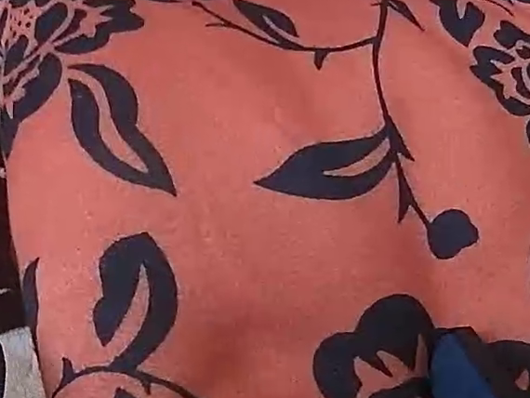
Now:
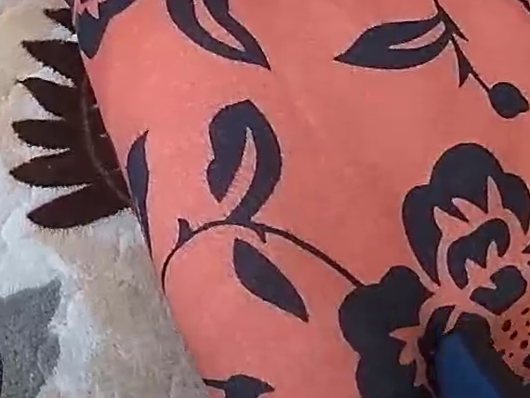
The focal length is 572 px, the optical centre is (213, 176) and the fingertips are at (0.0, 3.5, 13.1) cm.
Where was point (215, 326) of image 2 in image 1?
out of view
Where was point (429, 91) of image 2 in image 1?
[360, 228]
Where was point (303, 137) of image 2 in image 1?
[206, 276]
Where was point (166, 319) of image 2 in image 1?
out of view
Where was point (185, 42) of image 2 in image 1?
[85, 160]
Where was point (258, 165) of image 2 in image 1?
[151, 309]
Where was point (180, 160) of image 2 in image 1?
[68, 295]
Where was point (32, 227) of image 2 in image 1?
out of view
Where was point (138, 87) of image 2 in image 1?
[37, 206]
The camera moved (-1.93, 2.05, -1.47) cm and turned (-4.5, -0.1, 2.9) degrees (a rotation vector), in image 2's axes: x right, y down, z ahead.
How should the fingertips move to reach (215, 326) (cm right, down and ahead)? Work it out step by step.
In image 1: out of view, so can't triangulate
Estimated depth ≈ 11.2 cm
Right of the camera = (x - centre x) × depth / focal length = (215 - 213) × 11.2 / 572 = 0.0 cm
Down from the camera = (y - centre y) × depth / focal length = (326 - 176) × 11.2 / 572 = 2.9 cm
From the fingertips = (right, down, depth) - fingertips = (0.0, 2.9, 11.2) - (0.0, 3.5, 13.1) = (0.0, -0.6, -1.9) cm
Between the fingers? yes
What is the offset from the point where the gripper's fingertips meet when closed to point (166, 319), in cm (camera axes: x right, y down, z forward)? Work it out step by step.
In image 1: out of view, so can't triangulate
Estimated depth ≈ 15.0 cm
Right of the camera = (x - centre x) × depth / focal length = (166 - 213) × 15.0 / 572 = -1.2 cm
Down from the camera = (y - centre y) × depth / focal length = (319 - 176) × 15.0 / 572 = 3.8 cm
From the fingertips = (right, down, depth) - fingertips = (-1.2, 3.8, 15.0) - (0.0, 3.5, 13.1) = (-1.2, 0.3, 1.9) cm
Between the fingers? no
